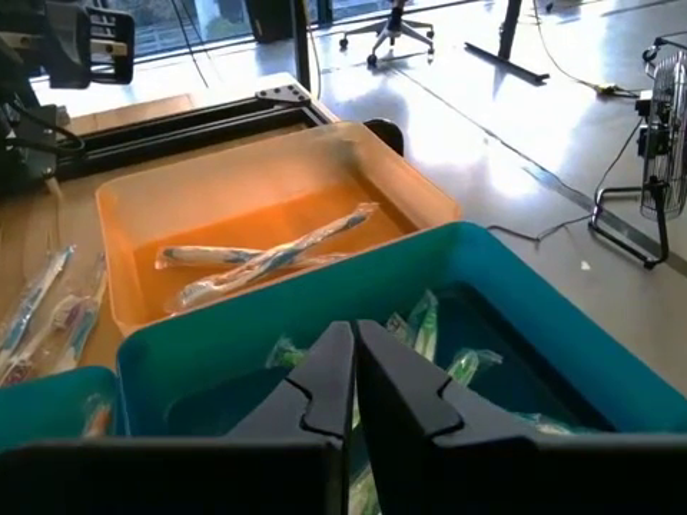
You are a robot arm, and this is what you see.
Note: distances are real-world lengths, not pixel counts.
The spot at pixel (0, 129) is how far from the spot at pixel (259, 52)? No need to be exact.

303cm.

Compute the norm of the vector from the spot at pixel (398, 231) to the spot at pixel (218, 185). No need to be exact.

17cm.

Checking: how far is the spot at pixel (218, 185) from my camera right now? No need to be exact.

42cm.

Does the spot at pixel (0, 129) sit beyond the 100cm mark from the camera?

No.

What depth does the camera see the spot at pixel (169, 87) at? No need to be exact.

280cm.

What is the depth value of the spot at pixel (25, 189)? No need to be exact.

49cm.

